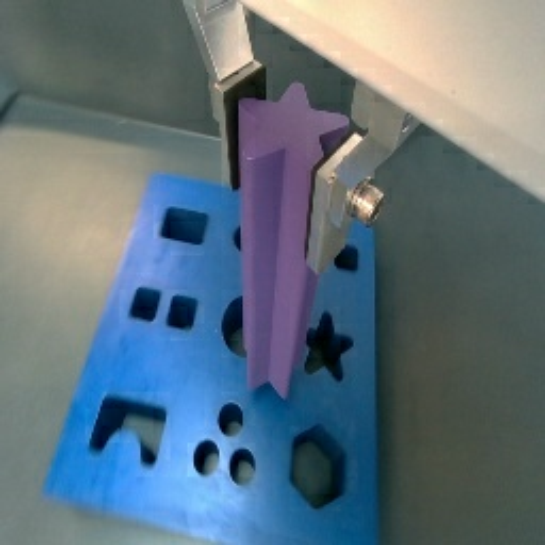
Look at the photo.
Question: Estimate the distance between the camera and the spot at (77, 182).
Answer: 396 mm

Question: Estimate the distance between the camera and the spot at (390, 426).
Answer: 278 mm

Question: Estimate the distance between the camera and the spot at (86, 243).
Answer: 363 mm

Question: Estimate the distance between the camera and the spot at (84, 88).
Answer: 430 mm

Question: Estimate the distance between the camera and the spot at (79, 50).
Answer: 405 mm

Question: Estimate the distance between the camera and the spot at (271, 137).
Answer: 127 mm

